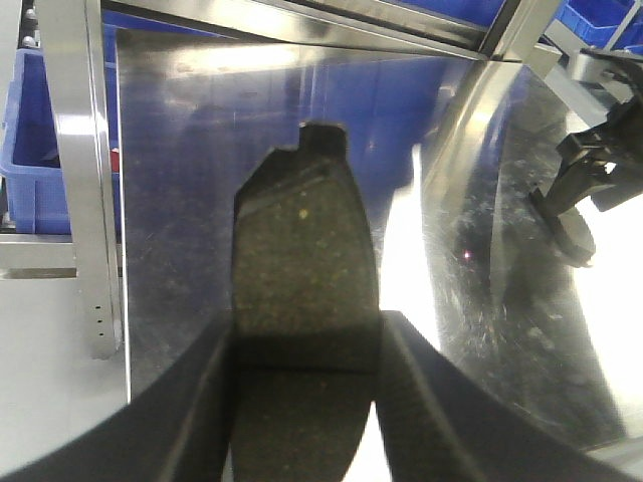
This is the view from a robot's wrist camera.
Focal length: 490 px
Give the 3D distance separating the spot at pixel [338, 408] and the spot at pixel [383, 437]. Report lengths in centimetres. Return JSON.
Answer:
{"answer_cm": 1.2}
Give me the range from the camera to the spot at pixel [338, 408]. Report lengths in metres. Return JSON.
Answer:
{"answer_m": 0.114}
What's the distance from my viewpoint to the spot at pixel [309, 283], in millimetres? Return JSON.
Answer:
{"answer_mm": 106}
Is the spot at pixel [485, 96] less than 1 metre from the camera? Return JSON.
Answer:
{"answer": true}
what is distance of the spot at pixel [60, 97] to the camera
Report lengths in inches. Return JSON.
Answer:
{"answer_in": 24.0}
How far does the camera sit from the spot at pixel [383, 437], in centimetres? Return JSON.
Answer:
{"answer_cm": 10.8}
